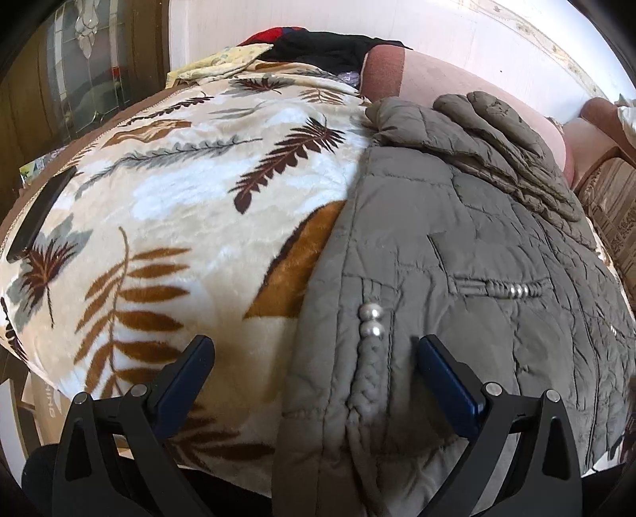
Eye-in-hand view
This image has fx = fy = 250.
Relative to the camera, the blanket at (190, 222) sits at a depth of 16.8 centimetres.
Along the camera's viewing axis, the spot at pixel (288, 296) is 14.0 centimetres out.
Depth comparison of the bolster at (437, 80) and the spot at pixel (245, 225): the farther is the bolster at (437, 80).
